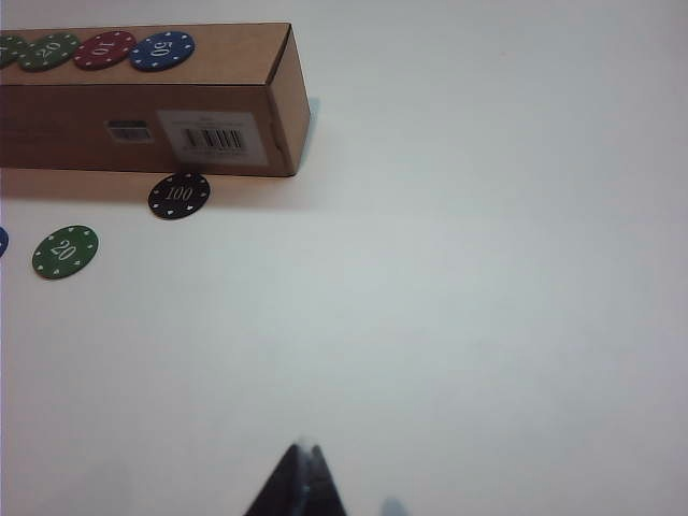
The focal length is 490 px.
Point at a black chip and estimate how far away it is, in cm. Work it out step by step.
Location: (180, 194)
Edge pixels: (151, 209), (207, 181)
Apparent size = √((207 - 151)² + (209 - 181)²) = 63 px
Real size ≈ 3.9 cm
Depth = focal length · real size / apparent size = 490 · 3.9 / 63 = 30.3 cm
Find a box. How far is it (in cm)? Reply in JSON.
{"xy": [120, 117], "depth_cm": 29.7}
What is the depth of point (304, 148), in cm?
32.9
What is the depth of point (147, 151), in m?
0.315
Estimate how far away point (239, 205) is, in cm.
30.4
